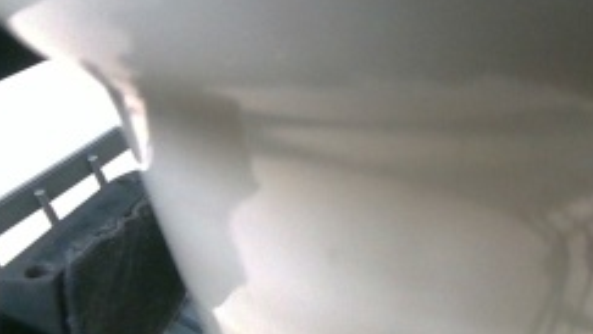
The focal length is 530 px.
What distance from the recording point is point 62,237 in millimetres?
73

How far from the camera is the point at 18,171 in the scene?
0.367m

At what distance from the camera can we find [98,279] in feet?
0.232

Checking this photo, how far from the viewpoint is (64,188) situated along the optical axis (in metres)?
0.184

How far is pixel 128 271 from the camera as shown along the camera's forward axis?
7.6 cm

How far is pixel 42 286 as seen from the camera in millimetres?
65

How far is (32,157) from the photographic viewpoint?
37.8 centimetres

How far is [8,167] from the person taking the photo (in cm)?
37.1
